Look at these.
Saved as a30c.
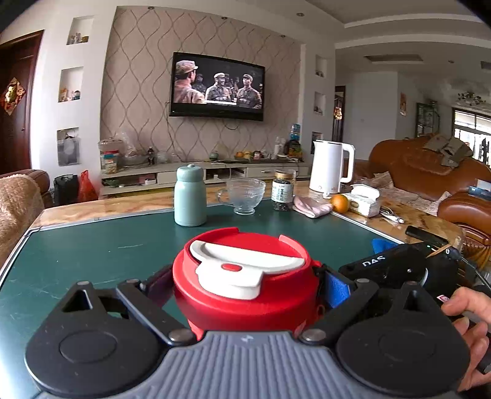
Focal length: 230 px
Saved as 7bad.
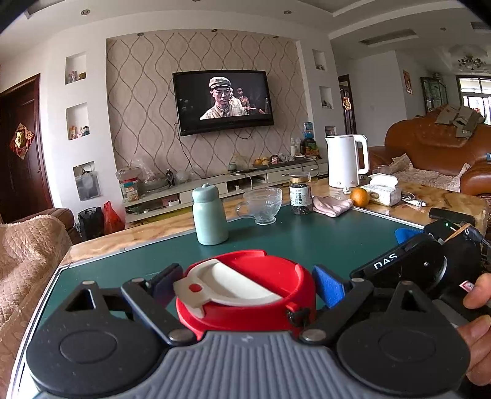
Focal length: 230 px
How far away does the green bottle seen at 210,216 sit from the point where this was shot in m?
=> 0.56 m or so.
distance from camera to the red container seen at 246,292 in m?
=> Depth: 0.12 m.
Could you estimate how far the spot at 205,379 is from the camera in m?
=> About 0.05 m from the camera.
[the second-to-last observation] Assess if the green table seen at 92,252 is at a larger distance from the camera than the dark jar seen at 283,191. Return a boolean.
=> False
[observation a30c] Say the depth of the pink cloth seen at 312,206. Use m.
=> Estimated at 0.73 m.
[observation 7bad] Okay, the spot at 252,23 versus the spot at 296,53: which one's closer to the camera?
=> The nearer one is the spot at 252,23.
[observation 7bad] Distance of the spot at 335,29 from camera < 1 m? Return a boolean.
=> False
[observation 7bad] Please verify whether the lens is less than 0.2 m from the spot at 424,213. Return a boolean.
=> False
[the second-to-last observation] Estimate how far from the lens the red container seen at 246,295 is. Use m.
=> Depth: 0.10 m.
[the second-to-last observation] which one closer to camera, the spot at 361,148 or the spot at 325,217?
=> The spot at 325,217 is nearer.
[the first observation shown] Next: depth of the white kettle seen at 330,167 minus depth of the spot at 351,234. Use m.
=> 0.45 m more distance.
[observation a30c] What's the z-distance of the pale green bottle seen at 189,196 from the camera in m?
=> Around 0.54 m.
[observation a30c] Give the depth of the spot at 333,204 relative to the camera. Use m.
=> 0.75 m from the camera.
